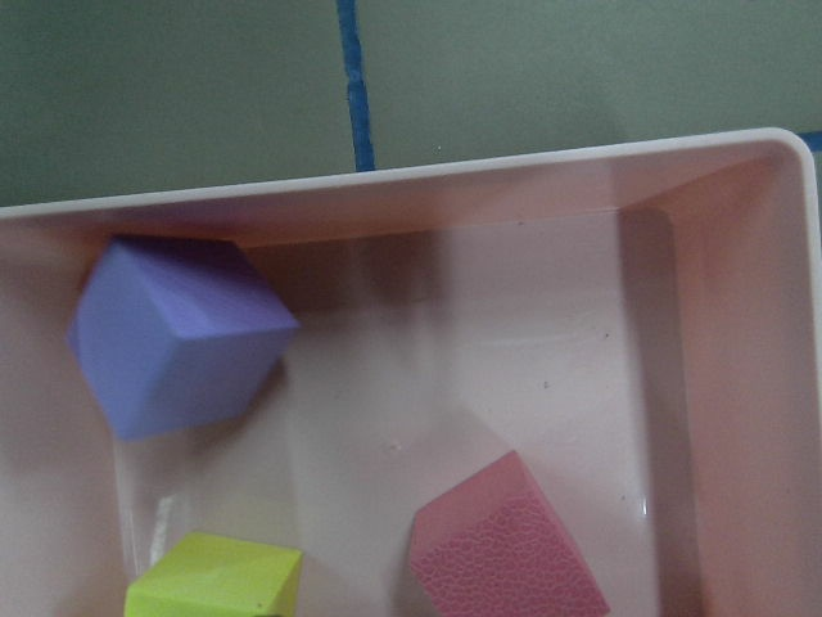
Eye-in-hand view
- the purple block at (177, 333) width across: 0.088m
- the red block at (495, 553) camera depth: 0.248m
